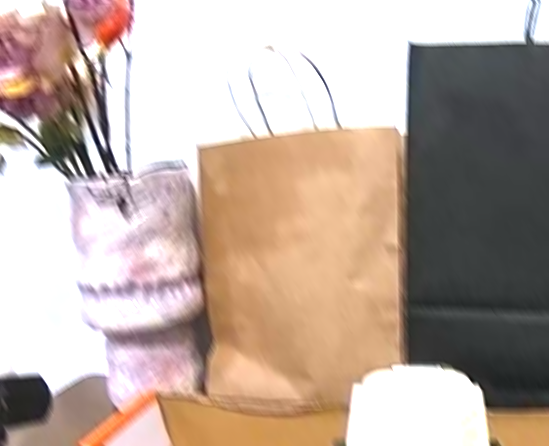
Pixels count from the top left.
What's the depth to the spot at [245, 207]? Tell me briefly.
About 0.550 m from the camera.
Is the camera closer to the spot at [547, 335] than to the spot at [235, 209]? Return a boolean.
true
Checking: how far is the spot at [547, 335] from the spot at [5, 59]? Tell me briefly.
Approximately 0.485 m.
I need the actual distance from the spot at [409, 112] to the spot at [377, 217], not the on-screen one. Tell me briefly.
About 0.106 m.
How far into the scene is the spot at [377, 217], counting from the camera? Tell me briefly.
Around 0.490 m.
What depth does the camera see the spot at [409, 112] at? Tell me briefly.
Roughly 0.418 m from the viewpoint.
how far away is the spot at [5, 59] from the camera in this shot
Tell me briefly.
0.446 m, roughly.
